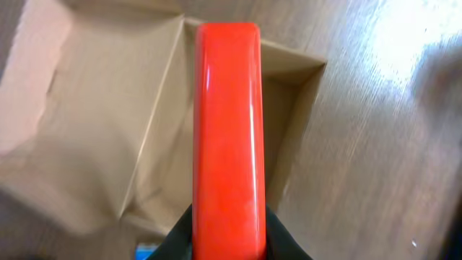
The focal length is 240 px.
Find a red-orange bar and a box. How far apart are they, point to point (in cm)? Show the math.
Red-orange bar: at (228, 201), depth ≈ 6.6 cm
Box: at (97, 94), depth ≈ 22.5 cm
Difference across the image ≈ 14.0 cm
Depth difference = 22.5 − 6.6 = 15.9 cm
Distance = √(difference across the image² + depth difference²) = √(14.0² + 15.9²) = 21.2 cm
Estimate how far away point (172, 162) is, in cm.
31.0
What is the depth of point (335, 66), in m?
0.30
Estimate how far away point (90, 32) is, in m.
0.23
